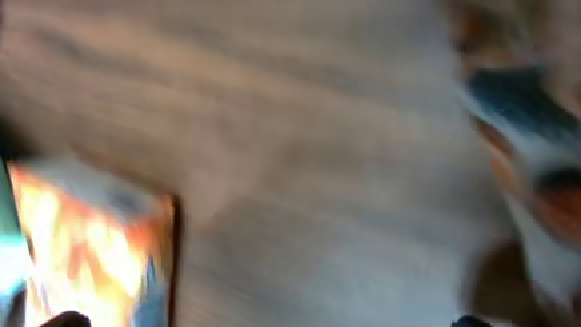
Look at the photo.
- What's the depth to the orange pack at (91, 271)?
- around 12.1 cm
- Estimate the distance from the camera to point (73, 115).
- around 14.7 cm
- How far back from the lens is point (303, 147)?
- around 11.1 cm
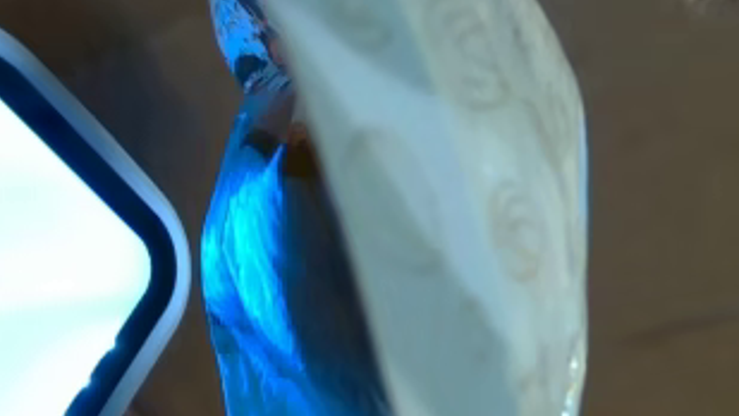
- What's the depth to point (115, 276)?
- around 16.4 cm
- Estimate the distance from the camera to point (17, 252).
- around 14.8 cm
- How far back from the lens is point (591, 89)?
- around 18.8 cm
